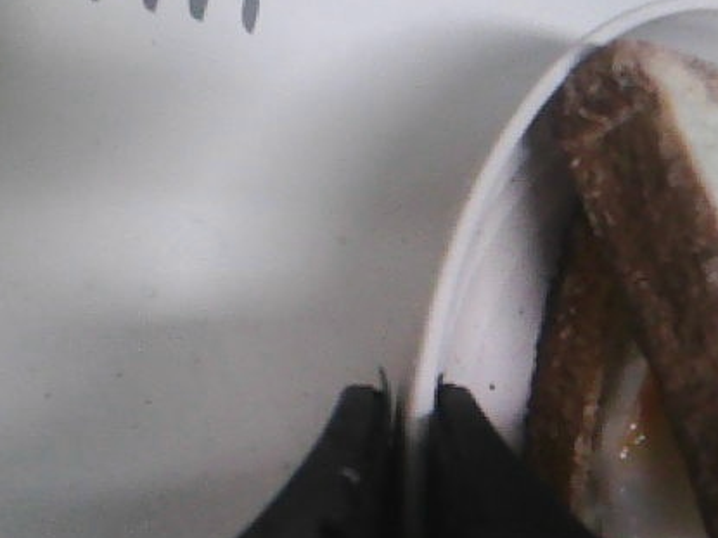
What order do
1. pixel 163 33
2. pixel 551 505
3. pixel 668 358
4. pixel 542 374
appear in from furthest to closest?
1. pixel 163 33
2. pixel 542 374
3. pixel 668 358
4. pixel 551 505

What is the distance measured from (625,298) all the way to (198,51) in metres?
0.098

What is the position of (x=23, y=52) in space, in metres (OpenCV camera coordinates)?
(-0.059, -0.038, 0.155)

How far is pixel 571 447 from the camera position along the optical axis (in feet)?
0.468

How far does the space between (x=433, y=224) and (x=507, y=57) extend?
0.187 ft

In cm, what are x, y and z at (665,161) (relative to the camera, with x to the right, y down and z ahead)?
(4.7, -1.6, 12.9)

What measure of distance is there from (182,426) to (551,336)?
6.9cm

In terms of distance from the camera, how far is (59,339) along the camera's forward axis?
0.491ft

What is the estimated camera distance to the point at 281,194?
0.179m

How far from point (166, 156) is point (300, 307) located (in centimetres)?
4.0

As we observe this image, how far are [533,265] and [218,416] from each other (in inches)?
2.58

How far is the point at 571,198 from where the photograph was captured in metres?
0.158

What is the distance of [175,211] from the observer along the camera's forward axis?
6.52 inches

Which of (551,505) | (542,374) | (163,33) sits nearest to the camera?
(551,505)

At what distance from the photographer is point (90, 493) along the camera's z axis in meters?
0.148

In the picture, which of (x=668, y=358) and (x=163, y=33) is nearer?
(x=668, y=358)

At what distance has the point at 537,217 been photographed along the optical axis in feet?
0.514

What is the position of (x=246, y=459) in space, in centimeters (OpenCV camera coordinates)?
(-2.1, 3.6, 16.5)

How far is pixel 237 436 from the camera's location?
0.165 m

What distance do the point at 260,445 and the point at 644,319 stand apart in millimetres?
77

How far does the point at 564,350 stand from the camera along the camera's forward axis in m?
0.148

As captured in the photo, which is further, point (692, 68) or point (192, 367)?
point (192, 367)

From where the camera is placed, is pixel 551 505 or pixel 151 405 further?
pixel 151 405
